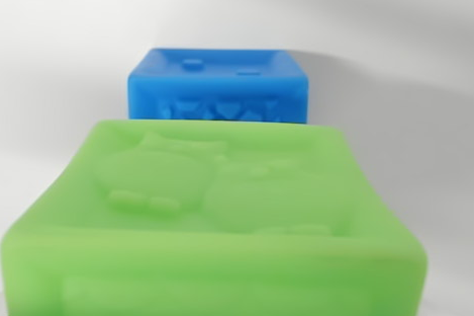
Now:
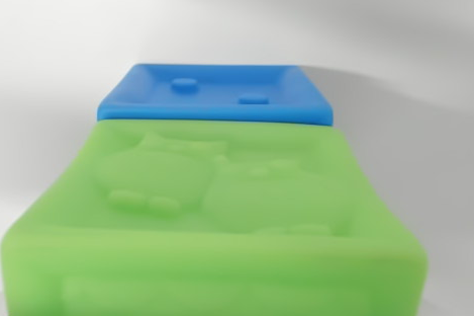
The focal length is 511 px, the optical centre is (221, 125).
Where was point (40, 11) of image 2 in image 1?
[75, 5]
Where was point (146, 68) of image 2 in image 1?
[160, 51]
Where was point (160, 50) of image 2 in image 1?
[172, 36]
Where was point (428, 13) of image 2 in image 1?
[391, 6]
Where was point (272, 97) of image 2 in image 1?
[262, 71]
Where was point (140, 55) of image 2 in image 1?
[156, 41]
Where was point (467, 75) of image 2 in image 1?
[425, 57]
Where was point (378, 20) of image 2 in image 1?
[351, 12]
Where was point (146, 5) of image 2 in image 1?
[161, 0]
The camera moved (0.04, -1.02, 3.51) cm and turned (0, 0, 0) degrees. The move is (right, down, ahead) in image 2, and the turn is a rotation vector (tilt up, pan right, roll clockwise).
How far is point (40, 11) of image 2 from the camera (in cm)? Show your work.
Same point in image 1: (75, 5)
Lens distortion: small
Corrected for the turn = (75, 5) rotated by (0, 0, 0) degrees = (75, 5)
Parallax in x = 75 − 40 = 35 px
Pixels from centre = 75 − 221 = -146 px
Depth = (focal length × move right − pixels from centre × move ahead) ÷ parallax = (511 × 0.04 − (-146) × 3.51) ÷ 35 = (20.44 − (-512.46)) ÷ 35 = 532.9 ÷ 35 = 15.2 cm
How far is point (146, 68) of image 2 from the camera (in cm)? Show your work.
Same point in image 1: (160, 51)
Lens distortion: small
Corrected for the turn = (160, 51) rotated by (0, 0, 0) degrees = (160, 51)
Parallax in y = 51 − 68 = -17 px
Pixels from centre = 51 − 125 = -74 px
Depth = (focal length × move down − pixels from centre × move ahead) ÷ parallax = (511 × (-1.02) − (-74) × 3.51) ÷ (-17) = (-521.22 − (-259.74)) ÷ (-17) = -261.48 ÷ (-17) = 15.4 cm
